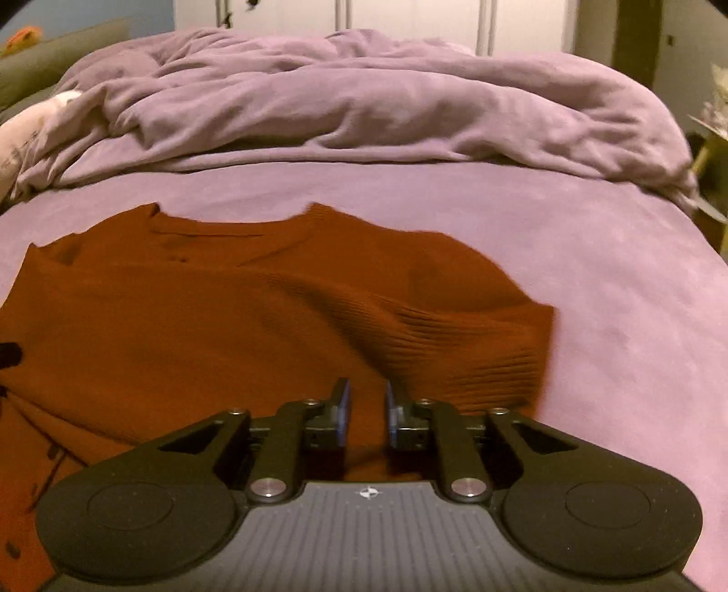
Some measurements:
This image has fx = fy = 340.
- What is the depth value of the spot at (396, 28), in inches? A rough figure will do. Return JSON.
- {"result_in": 55}
- What distance is the spot at (152, 278) from the camera at, in inches? A rough figure will do. Return JSON.
- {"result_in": 8}
- Hey, which is nearer the camera, the spot at (557, 184) or the spot at (551, 283)? Return JSON.
- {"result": "spot at (551, 283)"}
